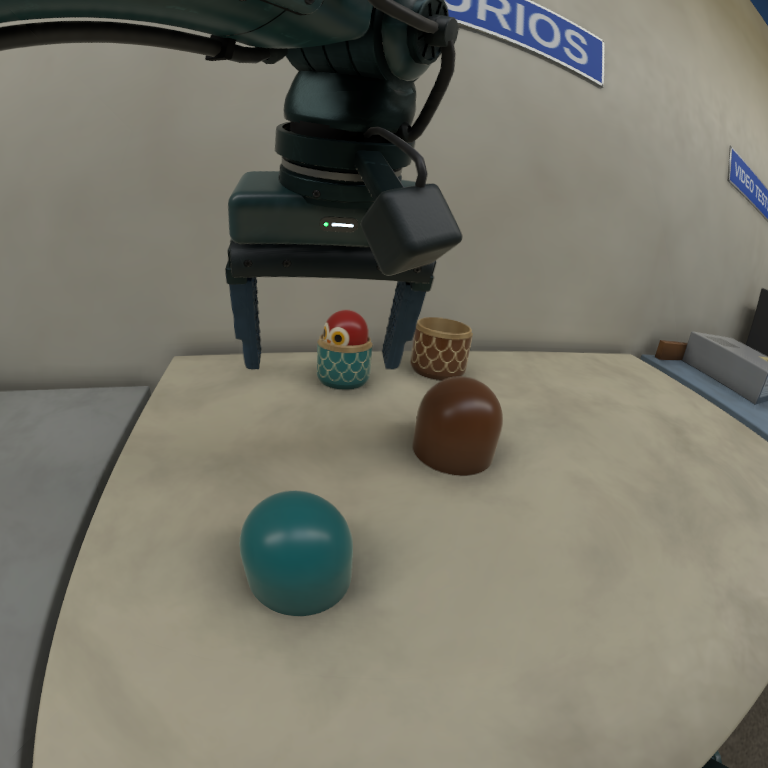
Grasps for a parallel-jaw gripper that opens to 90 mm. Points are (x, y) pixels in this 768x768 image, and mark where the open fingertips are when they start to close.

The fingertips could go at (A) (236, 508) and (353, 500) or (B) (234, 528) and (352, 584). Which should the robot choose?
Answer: B

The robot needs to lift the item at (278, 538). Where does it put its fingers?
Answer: [[225, 552], [370, 544]]

